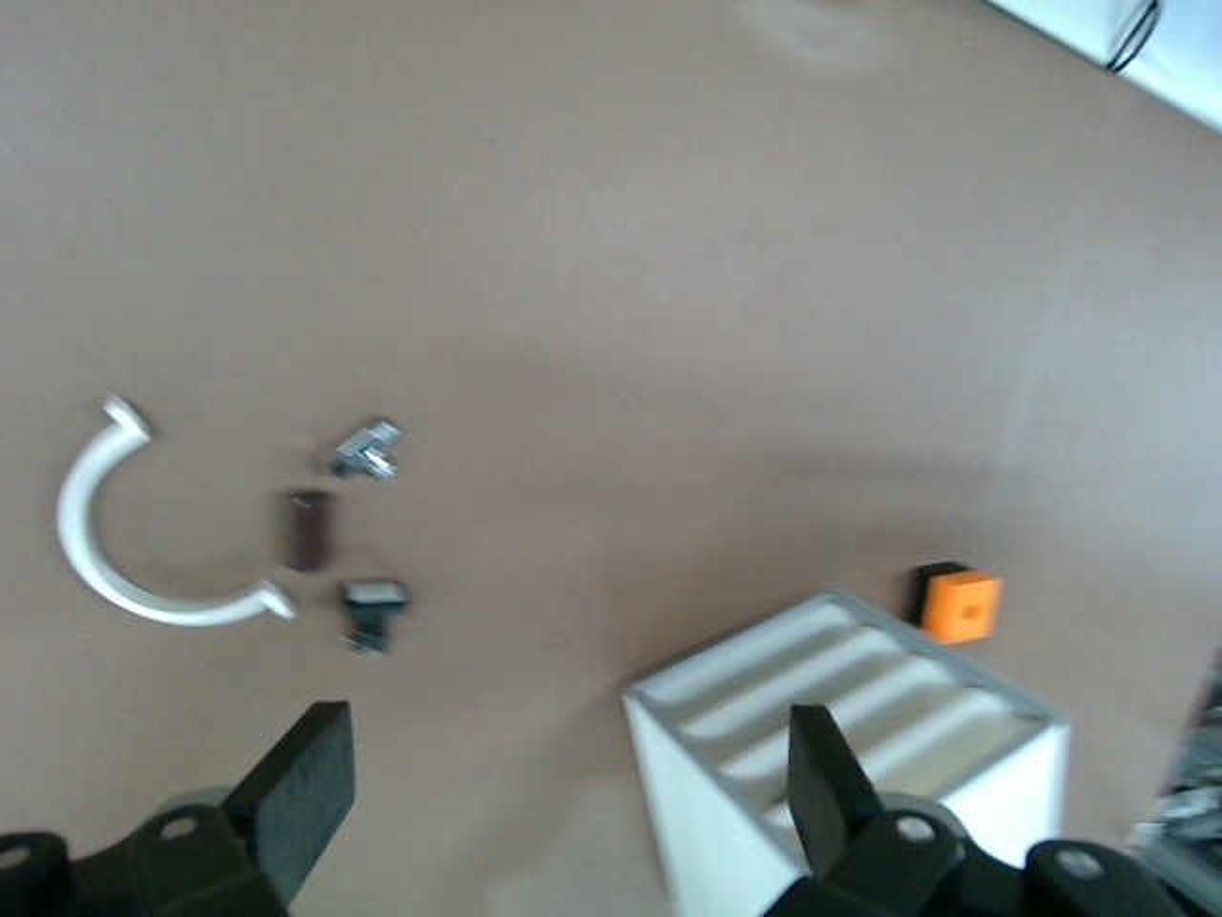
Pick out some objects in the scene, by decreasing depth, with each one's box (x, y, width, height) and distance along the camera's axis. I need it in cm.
- orange and black block: [907, 562, 95, 82]; 88.7 cm
- white slotted box: [624, 592, 445, 325]; 71.9 cm
- silver metal connector: [328, 418, 73, 62]; 58.6 cm
- dark brown cylinder: [286, 489, 46, 82]; 57.5 cm
- white curved plastic tube: [57, 395, 237, 232]; 51.3 cm

